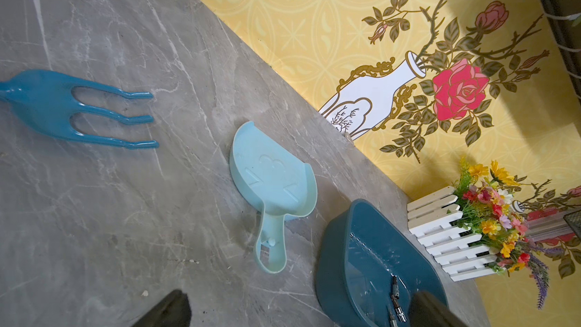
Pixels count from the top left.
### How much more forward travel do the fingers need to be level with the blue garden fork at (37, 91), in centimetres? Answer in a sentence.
Ignoring sideways offset, the blue garden fork at (37, 91) is ahead of the fingertips along the gripper's axis by 13.7 centimetres.

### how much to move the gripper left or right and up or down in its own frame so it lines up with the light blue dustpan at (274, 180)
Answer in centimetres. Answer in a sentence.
The in-plane displacement from the gripper axis to the light blue dustpan at (274, 180) amounts to 3.2 centimetres left and 7.8 centimetres down.

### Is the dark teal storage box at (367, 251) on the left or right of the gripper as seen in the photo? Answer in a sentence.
In this image, the dark teal storage box at (367, 251) sits on the gripper's right.

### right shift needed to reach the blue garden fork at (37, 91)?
no

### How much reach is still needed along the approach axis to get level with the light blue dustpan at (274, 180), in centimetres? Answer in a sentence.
In the pointing direction, the distance still to close between the jaws and the light blue dustpan at (274, 180) is 24.0 centimetres.

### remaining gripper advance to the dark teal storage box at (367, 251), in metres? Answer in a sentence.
The along-axis distance from the fingertips to the dark teal storage box at (367, 251) works out to 0.247 metres.

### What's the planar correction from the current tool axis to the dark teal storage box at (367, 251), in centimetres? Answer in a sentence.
In the gripper frame, pointing the fingers straight at the dark teal storage box at (367, 251) calls for a shift of 12.6 centimetres right and 21.5 centimetres down.

